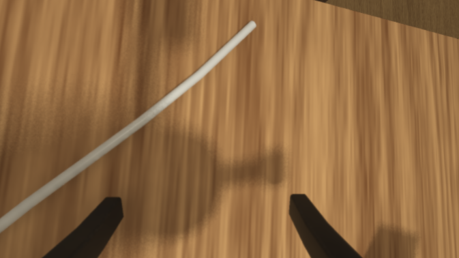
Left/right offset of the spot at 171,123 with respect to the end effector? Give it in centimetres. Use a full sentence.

The lateral move that lines the hand up with the spot at 171,123 is 2.3 centimetres to the left.

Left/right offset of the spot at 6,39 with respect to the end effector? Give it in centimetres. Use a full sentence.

The lateral move that lines the hand up with the spot at 6,39 is 11.1 centimetres to the left.

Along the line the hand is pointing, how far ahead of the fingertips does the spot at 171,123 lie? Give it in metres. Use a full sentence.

Measured along the approach axis, the fingertips are short of the spot at 171,123 by 0.030 metres.

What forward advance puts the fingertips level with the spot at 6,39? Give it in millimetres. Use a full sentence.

The remaining forward travel before the fingers are even with the spot at 6,39 is 24 millimetres.

